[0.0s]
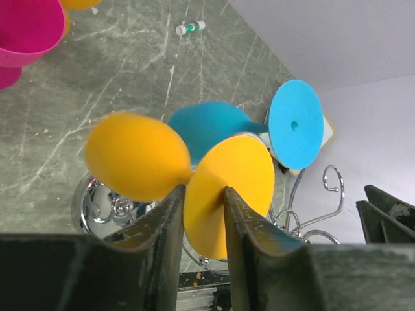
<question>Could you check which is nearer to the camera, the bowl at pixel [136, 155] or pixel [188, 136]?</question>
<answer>The bowl at pixel [136, 155] is the nearer one.</answer>
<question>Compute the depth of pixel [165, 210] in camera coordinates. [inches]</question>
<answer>Its depth is about 4.0 in.</answer>
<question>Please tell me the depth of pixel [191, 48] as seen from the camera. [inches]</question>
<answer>About 23.0 in from the camera.</answer>
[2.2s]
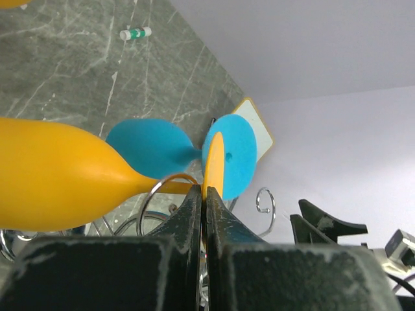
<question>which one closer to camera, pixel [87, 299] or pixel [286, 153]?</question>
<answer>Pixel [87, 299] is closer to the camera.</answer>
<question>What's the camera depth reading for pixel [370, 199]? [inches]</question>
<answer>Its depth is about 30.7 in.</answer>
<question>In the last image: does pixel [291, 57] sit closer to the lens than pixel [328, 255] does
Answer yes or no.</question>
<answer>no</answer>
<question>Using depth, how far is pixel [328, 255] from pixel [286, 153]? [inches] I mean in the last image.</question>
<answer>Roughly 38.0 in.</answer>
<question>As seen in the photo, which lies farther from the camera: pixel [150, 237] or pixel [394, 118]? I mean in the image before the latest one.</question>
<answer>Pixel [394, 118] sits farther back.</answer>
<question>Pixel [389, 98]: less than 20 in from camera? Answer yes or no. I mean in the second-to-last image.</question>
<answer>no</answer>
